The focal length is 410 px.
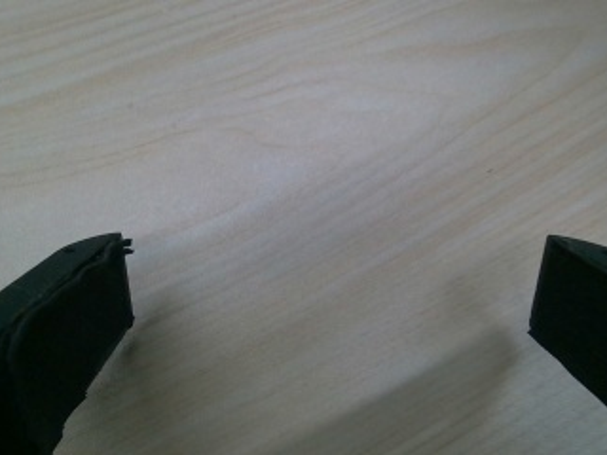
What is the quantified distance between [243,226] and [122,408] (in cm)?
5.1

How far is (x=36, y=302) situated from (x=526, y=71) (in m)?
0.144

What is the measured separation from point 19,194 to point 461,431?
4.94 inches

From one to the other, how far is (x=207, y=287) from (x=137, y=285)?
0.057 ft

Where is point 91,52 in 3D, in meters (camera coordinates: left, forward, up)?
(0.066, 0.127, 0.055)

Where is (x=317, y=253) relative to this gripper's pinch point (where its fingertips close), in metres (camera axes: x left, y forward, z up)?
(0.003, -0.008, 0.001)

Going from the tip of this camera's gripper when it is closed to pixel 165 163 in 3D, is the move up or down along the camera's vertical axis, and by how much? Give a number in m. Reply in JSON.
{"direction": "up", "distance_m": 0.025}

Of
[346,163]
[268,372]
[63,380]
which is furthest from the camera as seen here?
[346,163]

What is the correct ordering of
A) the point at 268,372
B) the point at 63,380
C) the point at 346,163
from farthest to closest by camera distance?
the point at 346,163 > the point at 268,372 > the point at 63,380

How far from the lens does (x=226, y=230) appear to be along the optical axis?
10.7cm

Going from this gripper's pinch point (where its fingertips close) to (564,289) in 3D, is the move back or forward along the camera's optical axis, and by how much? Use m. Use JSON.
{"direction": "back", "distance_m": 0.035}

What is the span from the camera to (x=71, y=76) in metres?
0.123

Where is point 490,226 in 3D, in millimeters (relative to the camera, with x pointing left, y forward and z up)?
(-50, 111, 0)

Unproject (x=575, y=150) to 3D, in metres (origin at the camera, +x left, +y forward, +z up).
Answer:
(-0.079, 0.121, 0.022)

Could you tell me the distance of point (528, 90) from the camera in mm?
128

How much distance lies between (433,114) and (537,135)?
0.031 meters

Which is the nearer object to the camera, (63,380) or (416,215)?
(63,380)

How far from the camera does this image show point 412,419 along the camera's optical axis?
0.305ft

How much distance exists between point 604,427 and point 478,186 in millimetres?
64

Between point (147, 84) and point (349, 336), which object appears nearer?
point (349, 336)

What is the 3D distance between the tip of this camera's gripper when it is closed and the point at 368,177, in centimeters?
2.4

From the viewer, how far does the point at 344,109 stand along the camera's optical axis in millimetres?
123

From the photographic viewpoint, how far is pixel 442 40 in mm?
134

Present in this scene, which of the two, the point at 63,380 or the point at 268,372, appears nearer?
the point at 63,380

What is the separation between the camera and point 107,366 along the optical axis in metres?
0.093

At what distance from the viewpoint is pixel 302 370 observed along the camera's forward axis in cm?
9.6

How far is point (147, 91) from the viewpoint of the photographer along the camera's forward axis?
0.402ft
